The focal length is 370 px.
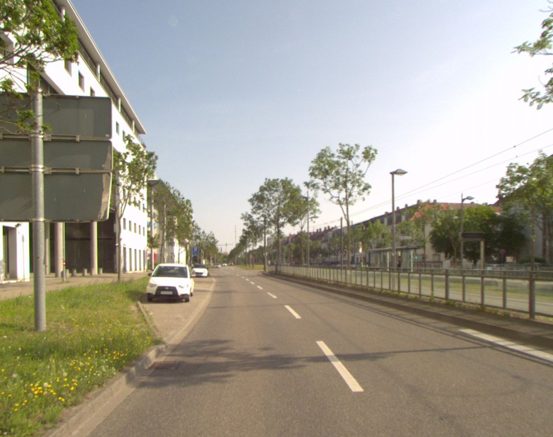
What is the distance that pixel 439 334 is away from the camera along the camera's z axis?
7739 mm

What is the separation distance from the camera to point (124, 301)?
533 inches

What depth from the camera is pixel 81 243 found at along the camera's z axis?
140 ft

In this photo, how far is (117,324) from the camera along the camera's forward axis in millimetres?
9281

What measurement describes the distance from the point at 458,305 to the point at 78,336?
9.15 m

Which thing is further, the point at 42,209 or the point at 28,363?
the point at 42,209

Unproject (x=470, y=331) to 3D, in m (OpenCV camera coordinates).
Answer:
(4.12, 2.43, 7.89)

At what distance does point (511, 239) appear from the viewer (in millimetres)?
57784

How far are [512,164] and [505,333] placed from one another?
19.8 metres

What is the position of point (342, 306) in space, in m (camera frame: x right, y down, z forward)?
(2.25, 3.08, 12.70)

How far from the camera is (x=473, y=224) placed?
4822cm

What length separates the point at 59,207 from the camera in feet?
23.8

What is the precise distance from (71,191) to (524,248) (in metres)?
68.1

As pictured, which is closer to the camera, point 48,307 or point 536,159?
point 48,307

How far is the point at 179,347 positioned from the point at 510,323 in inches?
272

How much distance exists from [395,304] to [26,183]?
1056 cm

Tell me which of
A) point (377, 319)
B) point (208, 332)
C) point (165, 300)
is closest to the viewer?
point (208, 332)

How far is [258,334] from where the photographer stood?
333 inches

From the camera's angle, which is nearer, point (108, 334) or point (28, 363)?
point (28, 363)

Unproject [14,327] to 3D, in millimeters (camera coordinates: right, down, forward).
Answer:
(-5605, 2308, 7479)

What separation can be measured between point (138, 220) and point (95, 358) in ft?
156

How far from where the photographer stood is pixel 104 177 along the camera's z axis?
293 inches

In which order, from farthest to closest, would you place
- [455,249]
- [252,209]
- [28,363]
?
1. [455,249]
2. [252,209]
3. [28,363]
